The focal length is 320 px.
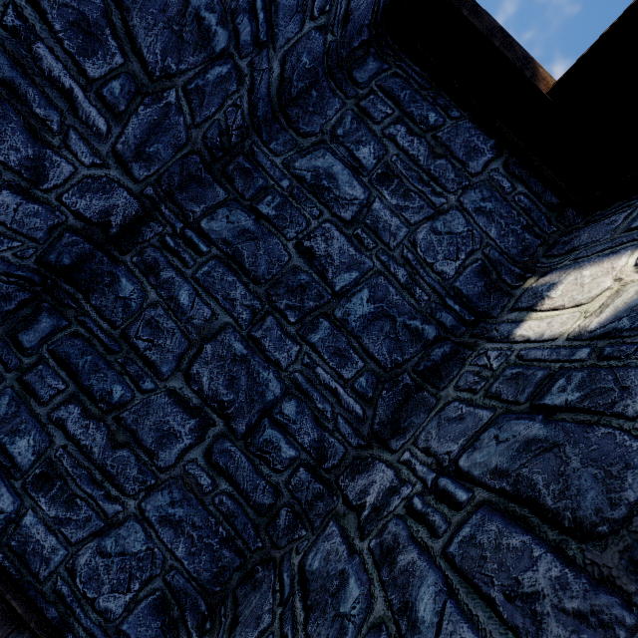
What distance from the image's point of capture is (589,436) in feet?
4.28

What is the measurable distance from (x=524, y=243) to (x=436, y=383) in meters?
1.77

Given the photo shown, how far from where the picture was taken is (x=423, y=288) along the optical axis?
3070mm

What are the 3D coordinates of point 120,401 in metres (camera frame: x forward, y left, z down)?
(2.67, 1.66, 0.69)

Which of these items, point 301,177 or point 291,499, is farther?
point 301,177

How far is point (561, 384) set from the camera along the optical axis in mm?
1660

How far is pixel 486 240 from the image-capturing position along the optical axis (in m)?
3.21

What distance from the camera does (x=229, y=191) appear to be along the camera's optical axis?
3.04 meters

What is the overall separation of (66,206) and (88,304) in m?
0.84

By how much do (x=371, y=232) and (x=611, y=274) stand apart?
183cm

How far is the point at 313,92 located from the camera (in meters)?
3.25

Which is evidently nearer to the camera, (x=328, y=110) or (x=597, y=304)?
(x=597, y=304)

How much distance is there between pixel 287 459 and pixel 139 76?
292 cm

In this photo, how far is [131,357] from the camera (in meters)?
2.73

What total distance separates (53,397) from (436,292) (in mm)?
3466

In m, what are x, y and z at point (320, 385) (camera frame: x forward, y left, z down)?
(2.84, -0.01, 0.59)

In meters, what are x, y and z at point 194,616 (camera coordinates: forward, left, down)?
(2.46, 0.96, 2.30)

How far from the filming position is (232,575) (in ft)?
8.29

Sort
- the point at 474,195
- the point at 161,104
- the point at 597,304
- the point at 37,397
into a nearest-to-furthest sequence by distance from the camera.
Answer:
the point at 597,304, the point at 161,104, the point at 37,397, the point at 474,195

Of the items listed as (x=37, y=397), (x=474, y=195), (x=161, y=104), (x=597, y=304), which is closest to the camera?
(x=597, y=304)

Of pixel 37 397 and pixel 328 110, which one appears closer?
pixel 37 397

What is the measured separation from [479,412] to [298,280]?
1.81 m

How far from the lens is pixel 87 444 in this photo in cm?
260
